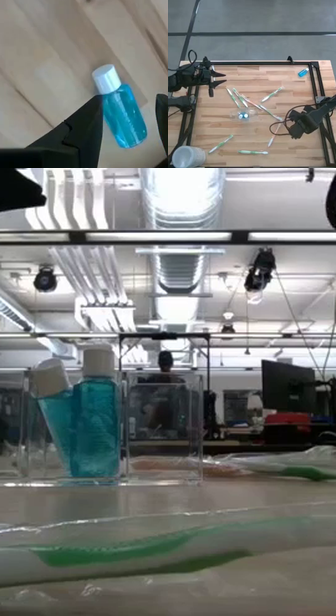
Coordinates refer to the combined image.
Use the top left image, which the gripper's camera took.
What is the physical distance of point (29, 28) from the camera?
18.5cm

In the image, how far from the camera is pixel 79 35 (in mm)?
191

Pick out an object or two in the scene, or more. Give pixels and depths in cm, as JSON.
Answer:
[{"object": "small blue bottle", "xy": [121, 115], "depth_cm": 20.1}]

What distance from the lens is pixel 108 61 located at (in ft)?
0.66

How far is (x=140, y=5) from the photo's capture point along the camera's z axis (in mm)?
187

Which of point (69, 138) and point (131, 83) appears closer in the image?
point (69, 138)

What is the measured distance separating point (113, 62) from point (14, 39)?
93mm

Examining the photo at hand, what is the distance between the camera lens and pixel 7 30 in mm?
184

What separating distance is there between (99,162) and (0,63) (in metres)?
0.15

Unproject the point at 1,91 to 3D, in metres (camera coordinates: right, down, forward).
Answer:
(-0.075, 0.007, 0.202)

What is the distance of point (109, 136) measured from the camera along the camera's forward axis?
0.758 feet

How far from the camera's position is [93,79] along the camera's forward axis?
0.20m

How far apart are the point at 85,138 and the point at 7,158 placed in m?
0.03

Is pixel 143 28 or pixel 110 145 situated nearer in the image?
pixel 143 28

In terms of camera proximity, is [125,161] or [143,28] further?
[125,161]

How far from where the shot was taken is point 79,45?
194mm

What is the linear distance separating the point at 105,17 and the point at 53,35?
0.165 feet

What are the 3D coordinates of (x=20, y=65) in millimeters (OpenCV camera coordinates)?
(-56, -17, 195)
